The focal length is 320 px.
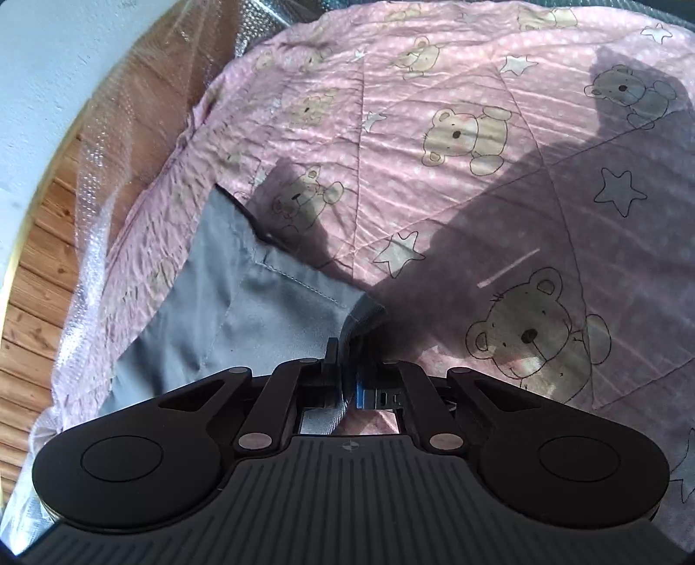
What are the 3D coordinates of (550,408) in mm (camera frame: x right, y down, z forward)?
(47, 31, 63)

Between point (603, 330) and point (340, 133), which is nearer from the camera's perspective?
point (603, 330)

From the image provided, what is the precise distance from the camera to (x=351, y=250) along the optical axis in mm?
176

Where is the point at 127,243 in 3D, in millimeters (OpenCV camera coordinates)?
(-385, -58, 450)

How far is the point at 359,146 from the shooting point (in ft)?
0.678

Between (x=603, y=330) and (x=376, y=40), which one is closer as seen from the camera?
(x=603, y=330)

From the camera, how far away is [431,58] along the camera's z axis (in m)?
0.204

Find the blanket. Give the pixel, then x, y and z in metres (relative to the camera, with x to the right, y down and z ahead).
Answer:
[434,173], at (0.043, -0.056, 0.165)

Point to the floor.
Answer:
[39,260]

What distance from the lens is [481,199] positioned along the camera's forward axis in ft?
0.478

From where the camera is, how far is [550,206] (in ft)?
0.408

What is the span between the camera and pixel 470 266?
0.460 ft

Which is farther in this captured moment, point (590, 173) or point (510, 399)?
point (590, 173)

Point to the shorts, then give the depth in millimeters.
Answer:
[243, 313], 199 millimeters

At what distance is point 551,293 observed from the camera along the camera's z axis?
116mm

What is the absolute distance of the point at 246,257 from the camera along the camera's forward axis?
0.216 m

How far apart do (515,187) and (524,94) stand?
7.0 centimetres

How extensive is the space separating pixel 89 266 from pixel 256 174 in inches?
17.35

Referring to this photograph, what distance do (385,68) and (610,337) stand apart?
249 mm

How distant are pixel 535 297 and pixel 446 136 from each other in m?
0.105
